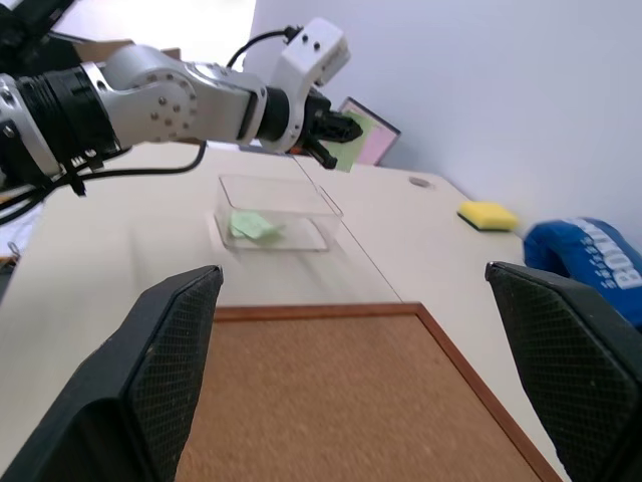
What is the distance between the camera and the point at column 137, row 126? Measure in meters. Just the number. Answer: 0.264
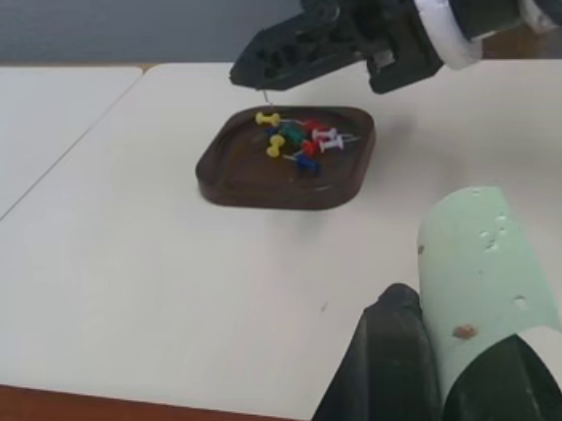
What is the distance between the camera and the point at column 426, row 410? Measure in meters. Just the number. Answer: 0.062
